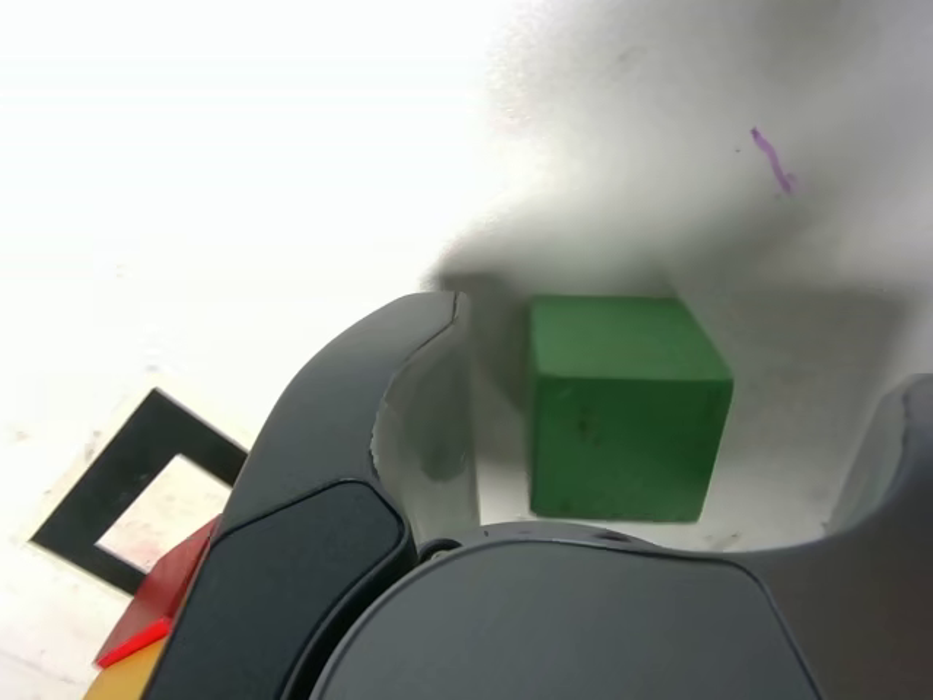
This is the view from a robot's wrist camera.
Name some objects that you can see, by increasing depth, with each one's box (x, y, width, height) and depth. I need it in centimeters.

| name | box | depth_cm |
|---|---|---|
| green cube | [529, 298, 204, 224] | 11.6 |
| red block | [95, 518, 122, 150] | 17.5 |

